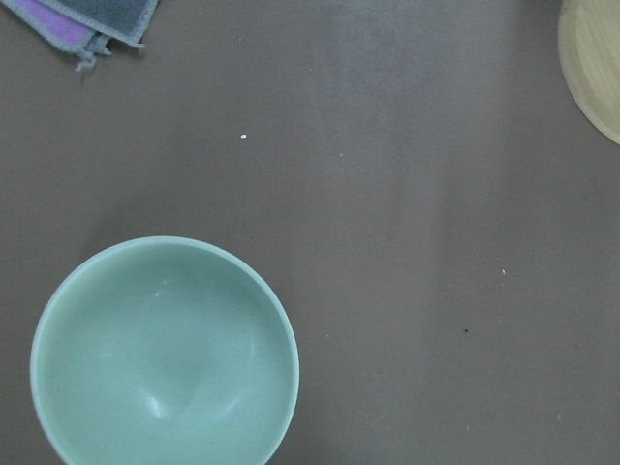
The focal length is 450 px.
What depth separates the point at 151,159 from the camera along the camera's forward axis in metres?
0.28

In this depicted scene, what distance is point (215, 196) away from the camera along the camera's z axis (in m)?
0.28

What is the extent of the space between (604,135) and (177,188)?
0.27 m

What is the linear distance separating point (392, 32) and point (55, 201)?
0.775 feet

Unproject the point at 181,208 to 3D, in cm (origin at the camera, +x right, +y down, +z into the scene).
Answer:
(-8.1, -1.4, 28.0)

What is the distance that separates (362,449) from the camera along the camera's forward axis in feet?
0.92

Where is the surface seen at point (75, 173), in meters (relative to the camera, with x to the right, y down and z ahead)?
(-0.148, -0.036, 0.280)

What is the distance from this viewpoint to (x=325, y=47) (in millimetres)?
280

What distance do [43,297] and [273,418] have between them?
0.537 feet

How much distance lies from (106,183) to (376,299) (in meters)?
0.18

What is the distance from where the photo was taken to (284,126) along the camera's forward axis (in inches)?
11.04

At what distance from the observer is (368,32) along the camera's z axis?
0.920ft

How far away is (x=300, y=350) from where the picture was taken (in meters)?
0.28

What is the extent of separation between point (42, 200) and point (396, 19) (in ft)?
0.82

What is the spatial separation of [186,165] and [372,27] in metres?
0.14

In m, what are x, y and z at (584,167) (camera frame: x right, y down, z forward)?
(0.171, -0.040, 0.280)

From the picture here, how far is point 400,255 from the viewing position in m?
0.28

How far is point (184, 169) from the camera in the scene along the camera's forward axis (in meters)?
0.28
